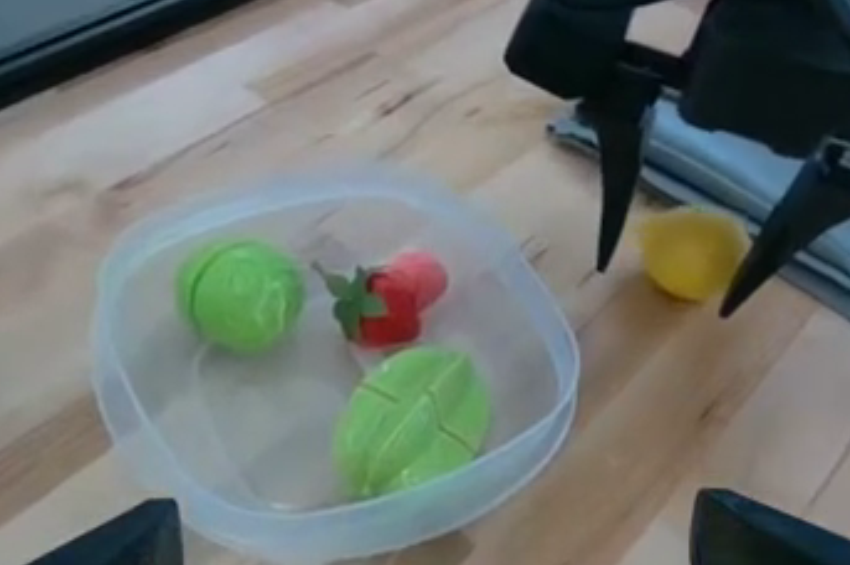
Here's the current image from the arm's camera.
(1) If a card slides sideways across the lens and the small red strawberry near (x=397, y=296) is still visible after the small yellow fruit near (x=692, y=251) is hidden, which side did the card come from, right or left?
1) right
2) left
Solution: 1
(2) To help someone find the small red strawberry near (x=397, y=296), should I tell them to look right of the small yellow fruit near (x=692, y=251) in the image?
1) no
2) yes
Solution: 1
